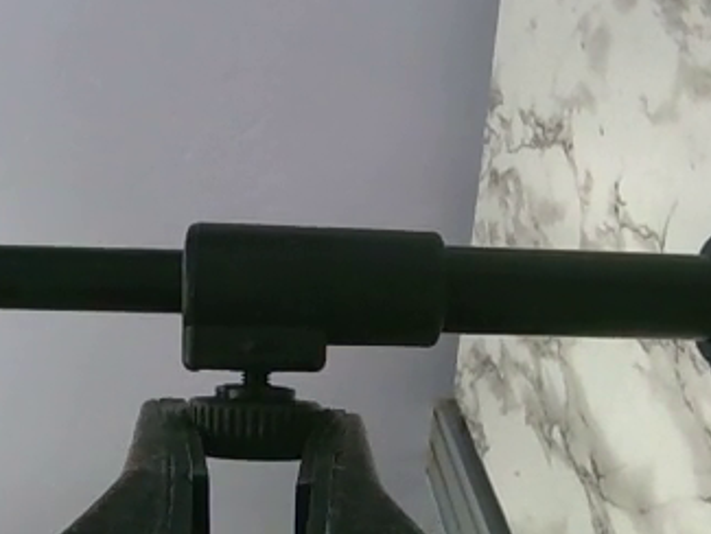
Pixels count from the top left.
Which is more close to camera, the collar @ (311, 285) or point (674, 471)?
Answer: collar @ (311, 285)
What's the depth to the small thumbscrew @ (252, 421)? (in inches) Number only.
Answer: 4.9
Is point (646, 68) less than 32 inches out from the lens?
Answer: Yes.
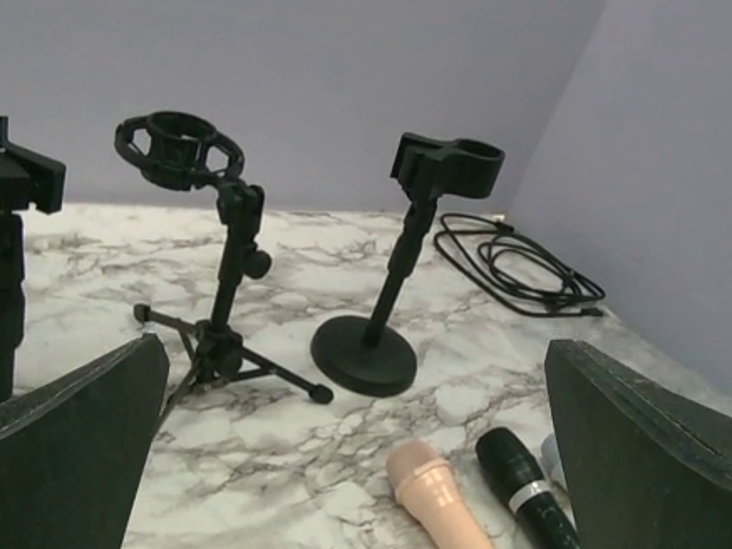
Which is more close to camera, point (407, 407) or point (124, 149)?
Answer: point (124, 149)
What's the depth to point (195, 134)? (in inches) Number only.
Answer: 20.2
Is point (71, 449) less than 9.5 inches out from the lens?
Answer: Yes.
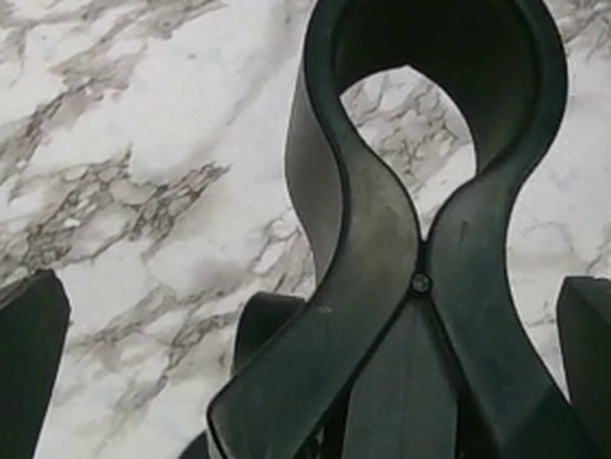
Which is more close to camera, the empty clip @ (425, 162) or point (301, 168)?
Answer: point (301, 168)
What's the depth to point (66, 377)? (in inches) Number only.
Answer: 17.1
Is point (170, 114) less than 16 inches out from the lens?
Answer: No.
